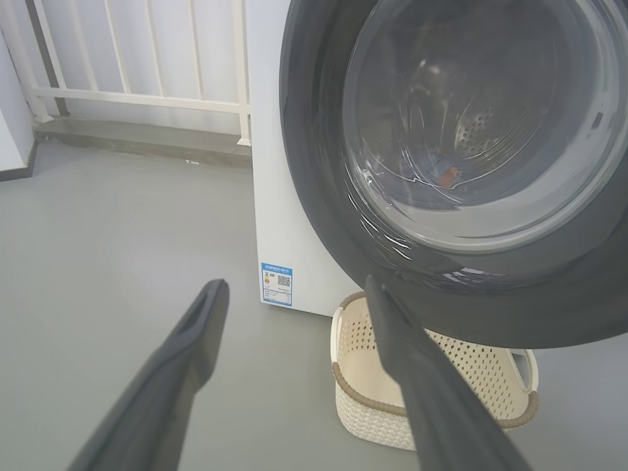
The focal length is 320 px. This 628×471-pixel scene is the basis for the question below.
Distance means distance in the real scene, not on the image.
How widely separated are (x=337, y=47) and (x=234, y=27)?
0.93 m

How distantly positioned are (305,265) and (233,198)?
657 millimetres

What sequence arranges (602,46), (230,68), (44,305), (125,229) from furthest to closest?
1. (230,68)
2. (125,229)
3. (44,305)
4. (602,46)

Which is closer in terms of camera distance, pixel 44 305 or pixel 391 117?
pixel 391 117

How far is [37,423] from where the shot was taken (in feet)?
1.53

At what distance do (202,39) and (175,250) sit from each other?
0.84 m

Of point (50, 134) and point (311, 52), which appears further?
point (50, 134)

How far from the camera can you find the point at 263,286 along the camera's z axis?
2.281 feet

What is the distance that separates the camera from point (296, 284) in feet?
2.18

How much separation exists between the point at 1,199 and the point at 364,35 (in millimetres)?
1358

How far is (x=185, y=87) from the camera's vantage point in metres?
1.33

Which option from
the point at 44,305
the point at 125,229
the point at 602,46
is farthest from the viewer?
the point at 125,229

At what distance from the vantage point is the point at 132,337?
0.63 m

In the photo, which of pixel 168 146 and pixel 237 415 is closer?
pixel 237 415

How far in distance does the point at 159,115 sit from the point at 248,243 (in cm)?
94.0

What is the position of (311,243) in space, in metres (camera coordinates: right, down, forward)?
(-0.005, 0.015, 0.603)

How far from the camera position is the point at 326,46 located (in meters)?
0.42

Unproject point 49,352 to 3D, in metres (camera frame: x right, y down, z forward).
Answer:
(-0.512, 0.226, 0.584)

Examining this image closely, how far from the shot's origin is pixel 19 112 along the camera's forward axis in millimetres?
1290

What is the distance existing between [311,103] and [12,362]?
0.71m

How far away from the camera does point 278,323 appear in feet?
2.27

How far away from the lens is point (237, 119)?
143.7cm

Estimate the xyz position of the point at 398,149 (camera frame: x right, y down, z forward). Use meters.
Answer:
(0.130, -0.131, 0.500)
